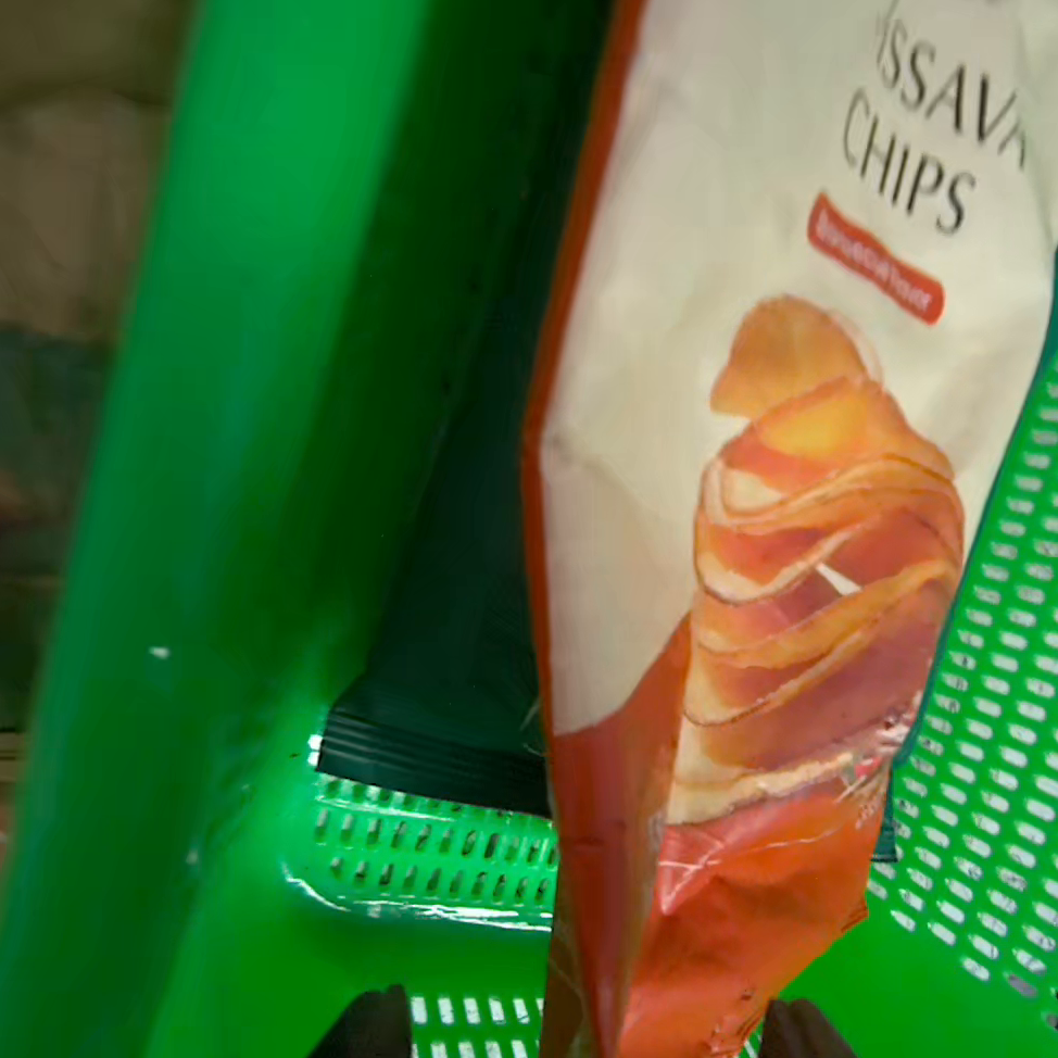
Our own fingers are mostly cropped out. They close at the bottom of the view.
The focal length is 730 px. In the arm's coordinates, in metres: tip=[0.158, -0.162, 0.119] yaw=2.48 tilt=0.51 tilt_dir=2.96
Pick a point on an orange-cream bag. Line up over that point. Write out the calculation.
Orange-cream bag: pixel (844, 139)
Where the gripper would land: (565, 995)
Gap right in the image ~ 0.055 m
Gap up in the image ~ 0.113 m
Image right, in the arm's axes = (cos(yaw), sin(yaw)) = (cos(2.48), sin(2.48)) = (-0.789, 0.614)
Image up, in the arm's axes = (-sin(yaw), cos(yaw)) = (-0.614, -0.789)
Move = gap right * image right + gap up * image up = 0.055 * (-0.789, 0.614) + 0.113 * (-0.614, -0.789) = (-0.113, -0.055) m
New position = tip + move = (0.158, -0.162) + (-0.113, -0.055) = (0.045, -0.217) m
Length of the move = sqrt((-0.113)**2 + (-0.055)**2) = 0.126 m
Already lined up (within 0.02 m)? 0.126 >= 0.02, so no
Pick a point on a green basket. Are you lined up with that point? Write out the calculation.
Green basket: pixel (989, 991)
Where the gripper would land: (565, 995)
Gap right in the image ~ 0.158 m
Gap up in the image ~ -0.084 m
Image right, in the arm's axes = (cos(yaw), sin(yaw)) = (cos(2.48), sin(2.48)) = (-0.789, 0.614)
Image up, in the arm's axes = (-sin(yaw), cos(yaw)) = (-0.614, -0.789)
Move = gap right * image right + gap up * image up = 0.158 * (-0.789, 0.614) + (-0.084) * (-0.614, -0.789) = (-0.073, 0.163) m
New position = tip + move = (0.158, -0.162) + (-0.073, 0.163) = (0.085, 0.001) m
Length of the move = sqrt((-0.073)**2 + 0.163**2) = 0.179 m
Lined up (within 0.02 m)? 0.179 >= 0.02, so no
